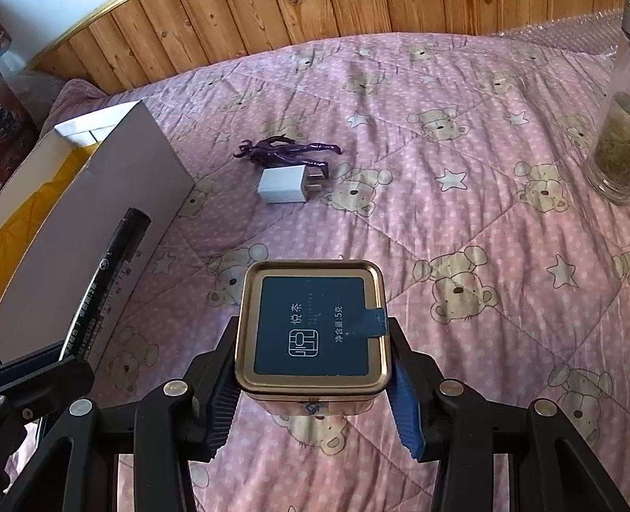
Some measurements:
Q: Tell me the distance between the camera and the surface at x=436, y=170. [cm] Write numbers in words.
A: twenty-eight centimetres
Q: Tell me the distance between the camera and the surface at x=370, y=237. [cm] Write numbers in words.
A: twenty-six centimetres
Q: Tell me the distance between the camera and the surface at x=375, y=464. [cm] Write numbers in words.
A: seventeen centimetres
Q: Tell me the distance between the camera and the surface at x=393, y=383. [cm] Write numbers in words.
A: nine centimetres
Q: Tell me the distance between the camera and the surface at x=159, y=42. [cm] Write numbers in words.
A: fifty-three centimetres
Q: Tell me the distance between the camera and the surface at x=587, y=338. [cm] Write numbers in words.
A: seventeen centimetres
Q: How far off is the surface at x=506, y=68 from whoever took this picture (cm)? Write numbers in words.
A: thirty-four centimetres
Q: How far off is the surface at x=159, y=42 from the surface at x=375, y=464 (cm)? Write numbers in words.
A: seventy-six centimetres
